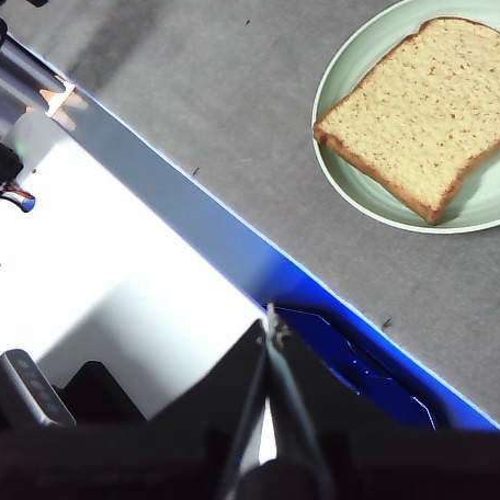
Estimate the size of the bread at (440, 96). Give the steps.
Real size ≈ 14.0 cm
Opposite edges: (371, 178), (496, 31)
Size in pixels = √((496 − 371)² + (178 − 31)²) = 193 px
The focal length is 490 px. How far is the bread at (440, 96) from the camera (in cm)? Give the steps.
Depth = focal length × real size / size in pixels = 490 × 14.0 / 193 = 35.5 cm
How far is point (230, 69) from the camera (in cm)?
46.8
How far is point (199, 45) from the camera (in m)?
0.49
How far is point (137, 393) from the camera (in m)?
0.41
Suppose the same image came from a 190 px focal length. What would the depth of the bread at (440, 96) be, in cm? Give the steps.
Depth = focal length × real size / size in pixels = 190 × 14.0 / 193 = 13.8 cm
